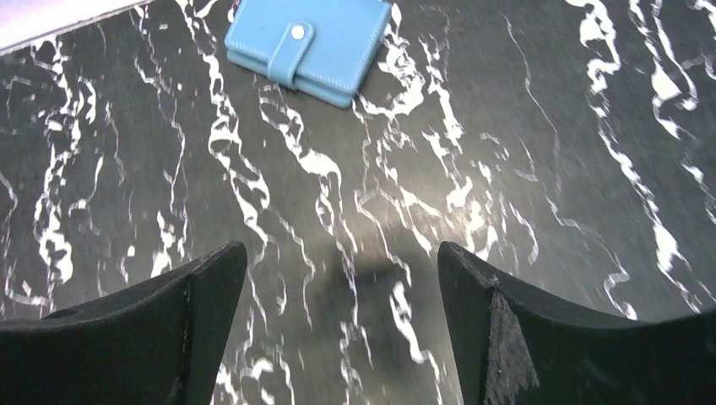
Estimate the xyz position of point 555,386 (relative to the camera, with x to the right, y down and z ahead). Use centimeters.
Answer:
(3.5, 3.2, 6.4)

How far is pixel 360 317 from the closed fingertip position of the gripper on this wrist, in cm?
12.2

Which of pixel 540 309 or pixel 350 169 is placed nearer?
pixel 540 309

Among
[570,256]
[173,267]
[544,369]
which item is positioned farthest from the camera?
[173,267]

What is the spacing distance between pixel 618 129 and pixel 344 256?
20.9 cm

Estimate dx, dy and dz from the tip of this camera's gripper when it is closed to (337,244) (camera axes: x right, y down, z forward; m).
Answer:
(-0.007, 0.009, 0.112)

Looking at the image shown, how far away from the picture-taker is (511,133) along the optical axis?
0.257 metres

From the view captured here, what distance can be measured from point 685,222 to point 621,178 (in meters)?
0.048

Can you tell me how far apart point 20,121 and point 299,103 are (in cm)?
23.6

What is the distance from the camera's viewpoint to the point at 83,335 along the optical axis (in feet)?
0.198

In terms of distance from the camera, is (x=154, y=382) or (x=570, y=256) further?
(x=570, y=256)

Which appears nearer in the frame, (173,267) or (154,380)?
(154,380)

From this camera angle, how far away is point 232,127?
0.279 m

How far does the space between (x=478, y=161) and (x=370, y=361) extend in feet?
0.519

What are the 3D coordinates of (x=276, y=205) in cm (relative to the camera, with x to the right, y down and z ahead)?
(-6.0, -0.1, 26.9)

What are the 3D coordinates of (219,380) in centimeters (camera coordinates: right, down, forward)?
(-10.0, 12.5, 26.1)

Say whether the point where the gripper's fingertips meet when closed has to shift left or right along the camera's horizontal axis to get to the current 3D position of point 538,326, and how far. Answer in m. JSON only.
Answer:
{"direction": "right", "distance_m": 0.041}

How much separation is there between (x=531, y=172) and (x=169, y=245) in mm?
269

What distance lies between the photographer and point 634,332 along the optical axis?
1.76 inches

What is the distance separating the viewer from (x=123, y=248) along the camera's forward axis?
0.278 metres

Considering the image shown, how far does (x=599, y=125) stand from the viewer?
25.1cm

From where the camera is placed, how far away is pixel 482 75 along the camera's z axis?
26.3 cm

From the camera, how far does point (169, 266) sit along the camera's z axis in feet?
0.896

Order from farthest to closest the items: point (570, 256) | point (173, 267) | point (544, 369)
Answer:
1. point (173, 267)
2. point (570, 256)
3. point (544, 369)

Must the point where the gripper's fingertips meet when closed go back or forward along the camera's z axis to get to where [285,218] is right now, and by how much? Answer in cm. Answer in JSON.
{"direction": "forward", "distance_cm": 11.8}

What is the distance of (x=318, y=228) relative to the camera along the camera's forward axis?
264mm

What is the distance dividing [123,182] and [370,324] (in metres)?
0.219
